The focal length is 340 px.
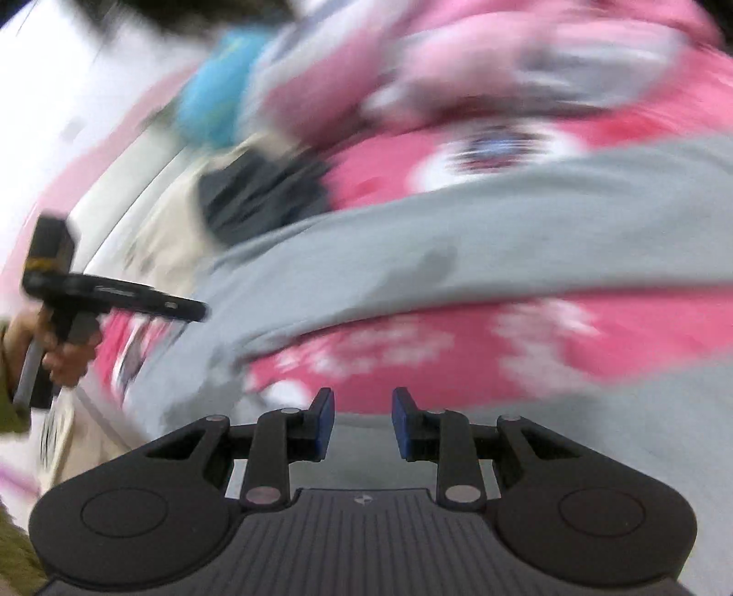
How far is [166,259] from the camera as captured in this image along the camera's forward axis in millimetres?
636

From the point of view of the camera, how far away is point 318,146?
0.720 metres

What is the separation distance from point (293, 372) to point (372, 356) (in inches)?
3.84

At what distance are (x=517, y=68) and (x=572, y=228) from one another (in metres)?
0.263

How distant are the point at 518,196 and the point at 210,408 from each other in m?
0.441

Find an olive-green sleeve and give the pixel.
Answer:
(9, 390)

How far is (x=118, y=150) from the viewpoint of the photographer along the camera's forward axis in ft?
3.069

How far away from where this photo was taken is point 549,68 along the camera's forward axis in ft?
1.083

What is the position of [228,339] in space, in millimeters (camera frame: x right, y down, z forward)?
(-192, 31, 435)

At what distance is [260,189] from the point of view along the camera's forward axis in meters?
0.589

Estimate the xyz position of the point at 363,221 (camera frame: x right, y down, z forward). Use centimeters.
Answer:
(-1.0, -12.7, 45.0)

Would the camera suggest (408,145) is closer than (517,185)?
No

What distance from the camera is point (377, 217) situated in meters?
0.438

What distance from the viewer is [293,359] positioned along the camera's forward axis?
36.8 centimetres

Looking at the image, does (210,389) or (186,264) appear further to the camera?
(186,264)

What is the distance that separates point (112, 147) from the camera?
91.3 cm

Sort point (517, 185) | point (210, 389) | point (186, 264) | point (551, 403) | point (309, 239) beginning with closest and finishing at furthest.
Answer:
point (551, 403), point (517, 185), point (210, 389), point (309, 239), point (186, 264)

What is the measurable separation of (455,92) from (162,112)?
1.260 meters
